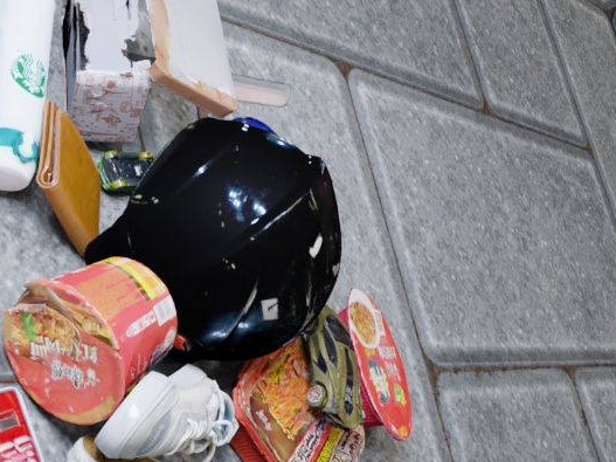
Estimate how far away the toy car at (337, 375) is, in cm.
119.9
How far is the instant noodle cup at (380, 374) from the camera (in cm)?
132.6
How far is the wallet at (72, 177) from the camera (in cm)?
106.9
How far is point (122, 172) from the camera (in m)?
1.157
